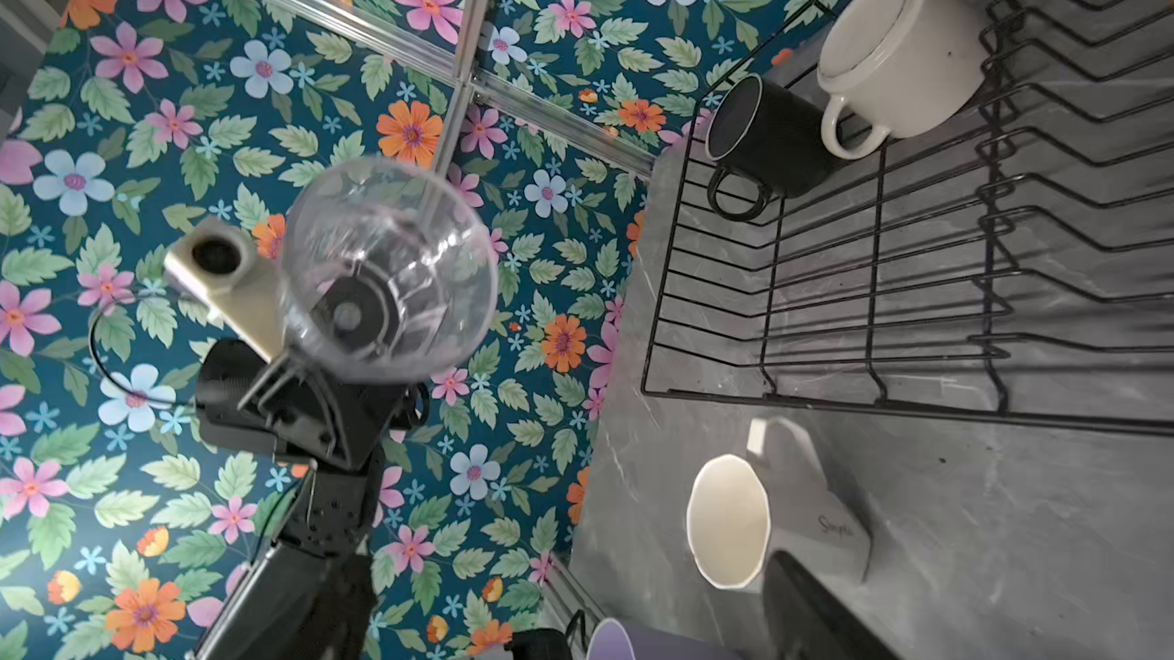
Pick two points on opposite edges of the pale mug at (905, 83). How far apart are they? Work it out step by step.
Physical span ≈ 10.7 cm
Opposite edges: (835, 24), (947, 118)
Span in pixels = √((947 - 835)² + (118 - 24)²) = 146 px
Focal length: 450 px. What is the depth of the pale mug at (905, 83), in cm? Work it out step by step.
Distance from the camera = focal length · physical span / span in pixels = 450 · 10.7 / 146 = 33.0 cm
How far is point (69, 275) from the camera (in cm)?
63.8
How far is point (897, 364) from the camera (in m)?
0.352
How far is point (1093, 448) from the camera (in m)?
0.243
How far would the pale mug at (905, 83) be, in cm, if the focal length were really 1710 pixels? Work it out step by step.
Distance from the camera = focal length · physical span / span in pixels = 1710 · 10.7 / 146 = 125.3 cm
